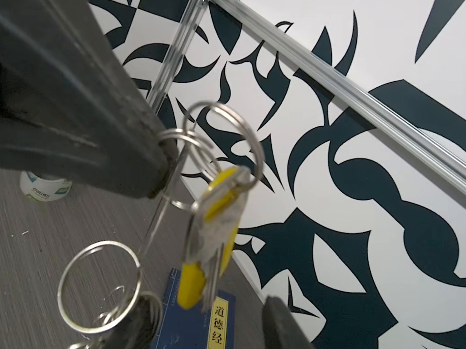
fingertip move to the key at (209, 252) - 0.1 cm right / 2.4 cm up / 0.0 cm back
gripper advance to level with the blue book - 21.8 cm
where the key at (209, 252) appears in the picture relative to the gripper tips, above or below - above
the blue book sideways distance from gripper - 2.4 cm left
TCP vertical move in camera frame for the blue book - down
